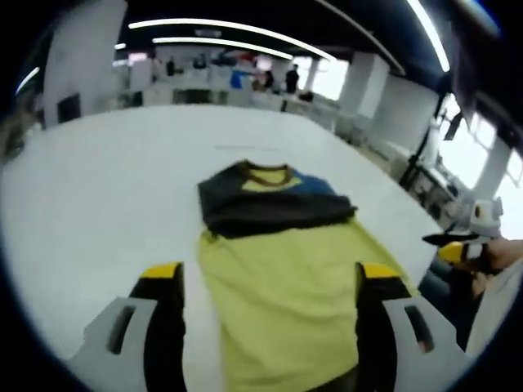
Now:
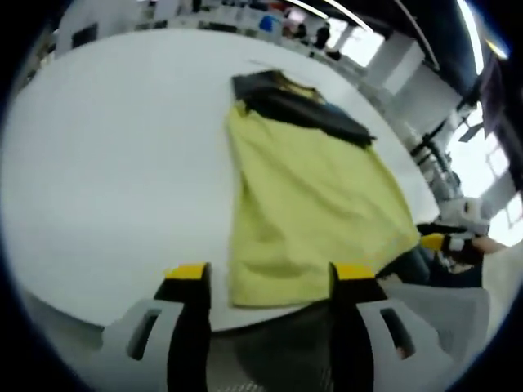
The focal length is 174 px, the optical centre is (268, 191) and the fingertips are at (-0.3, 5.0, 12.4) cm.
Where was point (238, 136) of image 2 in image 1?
[211, 277]
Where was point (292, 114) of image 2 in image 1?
[261, 225]
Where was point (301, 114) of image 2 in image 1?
[271, 221]
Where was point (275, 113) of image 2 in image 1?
[243, 230]
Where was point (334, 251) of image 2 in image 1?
[318, 357]
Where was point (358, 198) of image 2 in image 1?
[340, 294]
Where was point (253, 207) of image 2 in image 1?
[235, 344]
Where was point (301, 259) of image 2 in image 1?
[286, 372]
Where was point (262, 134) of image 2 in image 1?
[232, 264]
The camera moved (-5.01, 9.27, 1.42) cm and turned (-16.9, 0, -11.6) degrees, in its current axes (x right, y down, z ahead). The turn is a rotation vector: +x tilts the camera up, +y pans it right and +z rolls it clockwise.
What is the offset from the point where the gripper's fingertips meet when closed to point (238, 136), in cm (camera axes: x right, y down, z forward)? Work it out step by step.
In image 1: (211, 277)
Lens distortion: too large to triangulate
Depth ≈ 19.6 cm
Right of the camera ≈ -3.6 cm
Down from the camera ≈ -6.4 cm
Offset = (right, down, depth) − fingertips = (-3.6, -6.4, 19.6) − (-0.3, 5.0, 12.4) = (-3.3, -11.4, 7.2) cm
Between the fingers? no
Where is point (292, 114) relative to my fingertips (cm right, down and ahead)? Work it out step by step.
In image 1: (261, 225)
Lens distortion: too large to triangulate
Depth ≈ 25.9 cm
Right of the camera ≈ 3.9 cm
Down from the camera ≈ -12.3 cm
Offset = (right, down, depth) − fingertips = (3.9, -12.3, 25.9) − (-0.3, 5.0, 12.4) = (4.2, -17.3, 13.5) cm
Between the fingers? no
